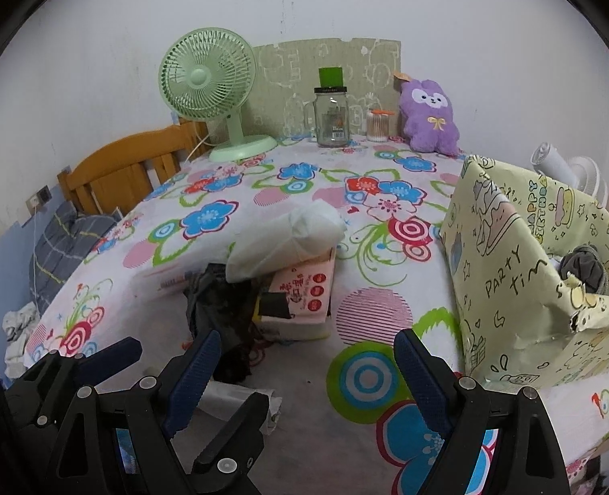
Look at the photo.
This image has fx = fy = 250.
Range to point (115, 350)? [centimeters]
About 11.4 centimeters.

Which lies at the greater depth: point (359, 368) or point (182, 107)?
Point (182, 107).

Need the farther of point (405, 314) and point (203, 346) from the camera.
Point (405, 314).

